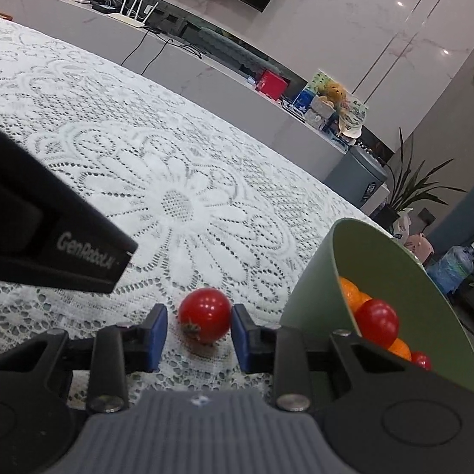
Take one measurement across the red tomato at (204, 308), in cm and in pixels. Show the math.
Real size: about 2.8 cm
Edge pixels: (201, 342), (206, 287)
Apparent size = sqrt((206 - 201)^2 + (342 - 287)^2) = 55 px
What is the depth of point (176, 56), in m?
1.412
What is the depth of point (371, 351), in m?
0.076
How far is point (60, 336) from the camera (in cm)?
8.5
